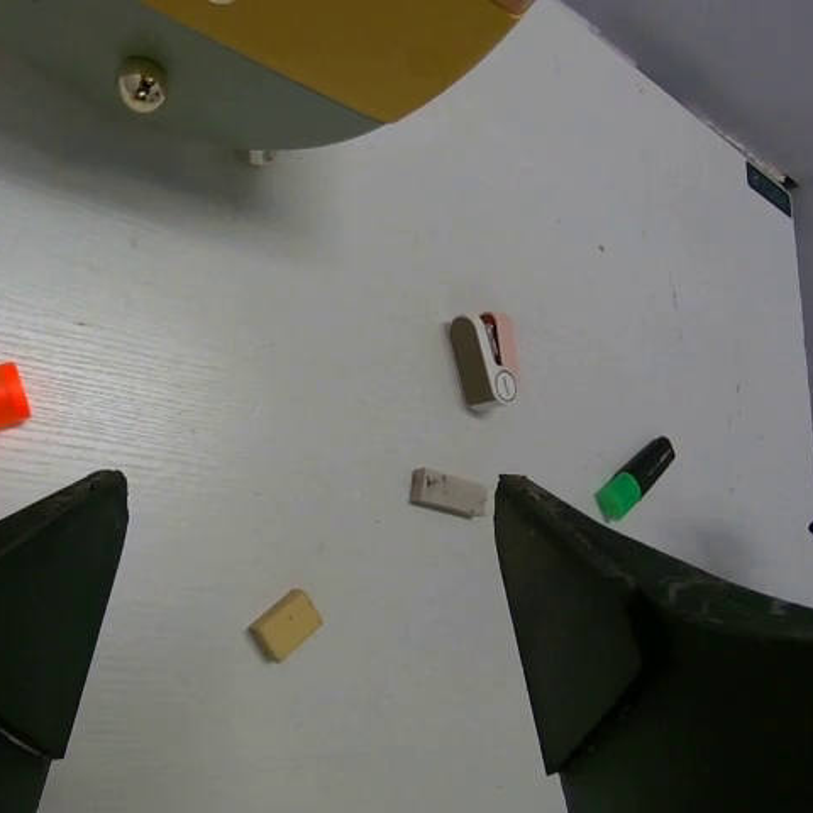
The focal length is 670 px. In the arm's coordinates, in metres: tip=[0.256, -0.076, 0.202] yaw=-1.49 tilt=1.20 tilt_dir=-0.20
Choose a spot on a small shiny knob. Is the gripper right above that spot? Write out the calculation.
Small shiny knob: at (143, 80)
Spot straight below the gripper: (80, 524)
Error right in the image ~ -0.008 m (as if seen from straight overhead; perspective puts the point's pixel right of the landing spot)
Error up in the image ~ 0.184 m
Image right, in the arm's axes = (cos(yaw), sin(yaw)) = (cos(-1.49), sin(-1.49)) = (0.081, -0.997)
Image up, in the arm's axes = (-sin(yaw), cos(yaw)) = (0.997, 0.081)
Move = error right * image right + error up * image up = -0.008 * (0.081, -0.997) + 0.184 * (0.997, 0.081) = (0.183, 0.023) m
New position = tip + move = (0.256, -0.076) + (0.183, 0.023) = (0.439, -0.053) m
Distance to move = sqrt(0.183**2 + 0.023**2) = 0.184 m
Lined up (within 0.02 m)? 0.184 >= 0.02, so no
